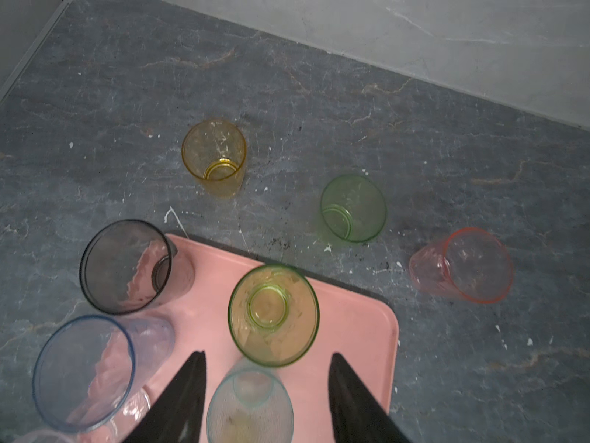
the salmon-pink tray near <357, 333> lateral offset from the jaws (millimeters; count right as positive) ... 133
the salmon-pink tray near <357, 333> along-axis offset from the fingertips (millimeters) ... 185
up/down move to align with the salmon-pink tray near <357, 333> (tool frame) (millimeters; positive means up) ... -204
